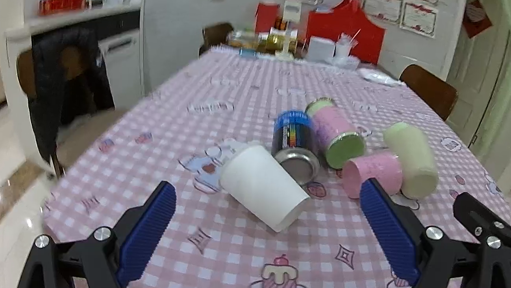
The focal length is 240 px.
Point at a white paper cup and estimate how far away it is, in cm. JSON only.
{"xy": [263, 187], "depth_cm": 24.1}
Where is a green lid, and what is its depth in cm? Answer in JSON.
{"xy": [345, 152], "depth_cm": 34.8}
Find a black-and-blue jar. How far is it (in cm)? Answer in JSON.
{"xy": [294, 137], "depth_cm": 31.3}
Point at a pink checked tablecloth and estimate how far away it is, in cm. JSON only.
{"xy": [225, 266], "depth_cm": 20.2}
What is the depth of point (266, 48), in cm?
103.3
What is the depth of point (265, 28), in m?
1.224
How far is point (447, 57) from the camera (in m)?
1.326
